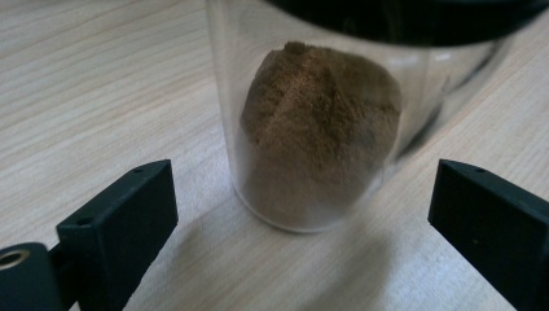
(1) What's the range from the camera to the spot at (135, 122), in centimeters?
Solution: I'd say 12.9 cm.
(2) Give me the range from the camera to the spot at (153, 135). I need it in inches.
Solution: Approximately 5.0 in.
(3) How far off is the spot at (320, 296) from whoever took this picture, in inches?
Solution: It's 3.8 in away.
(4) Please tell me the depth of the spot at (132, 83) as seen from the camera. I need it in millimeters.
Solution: I'd say 140 mm.
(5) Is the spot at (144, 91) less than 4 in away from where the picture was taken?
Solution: no
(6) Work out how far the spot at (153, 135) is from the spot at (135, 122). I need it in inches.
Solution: Straight line: 0.5 in.
